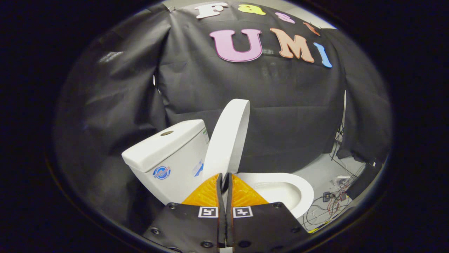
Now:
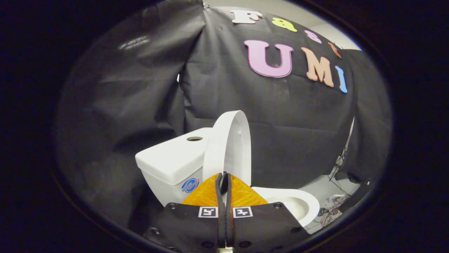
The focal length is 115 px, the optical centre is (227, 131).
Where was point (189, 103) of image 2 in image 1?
[168, 102]
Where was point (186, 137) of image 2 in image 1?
[161, 133]
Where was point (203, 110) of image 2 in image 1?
[182, 105]
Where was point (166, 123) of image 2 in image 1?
[148, 123]
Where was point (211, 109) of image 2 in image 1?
[189, 103]
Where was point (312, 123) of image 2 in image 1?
[296, 101]
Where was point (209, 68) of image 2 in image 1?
[181, 66]
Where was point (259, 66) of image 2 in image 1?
[227, 54]
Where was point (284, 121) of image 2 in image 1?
[264, 103]
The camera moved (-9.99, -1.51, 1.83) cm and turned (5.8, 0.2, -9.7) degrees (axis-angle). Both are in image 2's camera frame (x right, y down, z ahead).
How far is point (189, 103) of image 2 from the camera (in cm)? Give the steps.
Match in image 1: (168, 102)
Lens distortion: too large to triangulate
Depth ~ 56.0 cm
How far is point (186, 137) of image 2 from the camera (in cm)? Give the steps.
Match in image 1: (161, 133)
Lens distortion: too large to triangulate
Depth ~ 30.7 cm
